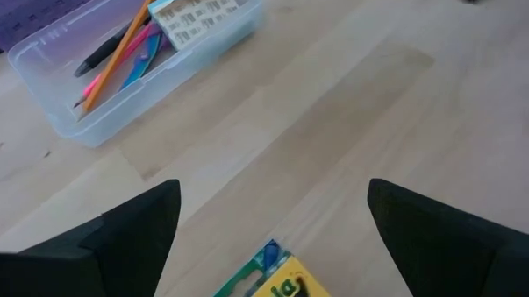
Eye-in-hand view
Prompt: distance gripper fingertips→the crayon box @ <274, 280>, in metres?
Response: 0.073 m

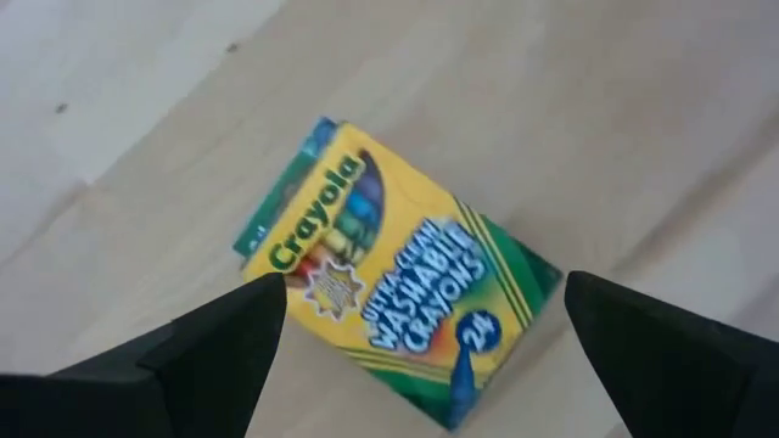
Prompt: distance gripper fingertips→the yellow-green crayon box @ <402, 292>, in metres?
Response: 0.037 m

